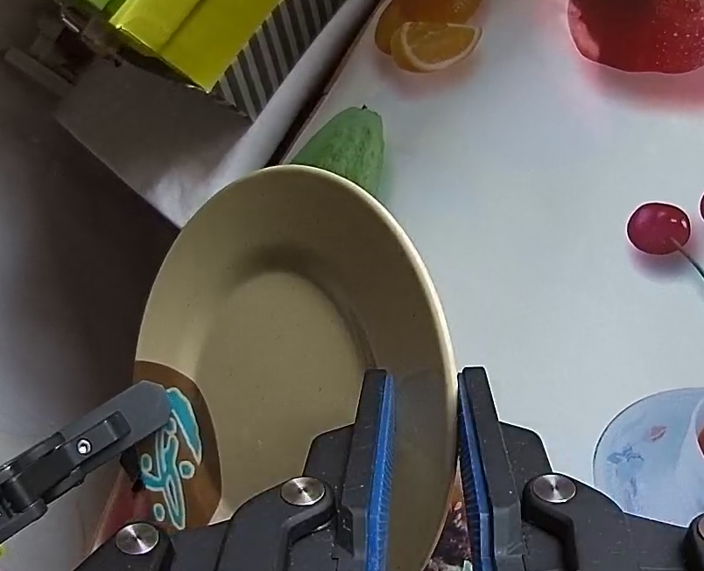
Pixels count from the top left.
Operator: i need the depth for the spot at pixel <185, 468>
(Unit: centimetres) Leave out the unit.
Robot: 18.2
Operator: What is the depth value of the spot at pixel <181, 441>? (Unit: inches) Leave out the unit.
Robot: 7.3
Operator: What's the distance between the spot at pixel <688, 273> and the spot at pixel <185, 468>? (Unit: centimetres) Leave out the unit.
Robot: 18.1
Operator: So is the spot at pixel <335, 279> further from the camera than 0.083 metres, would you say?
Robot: Yes
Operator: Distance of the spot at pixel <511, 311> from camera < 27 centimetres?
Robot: Yes
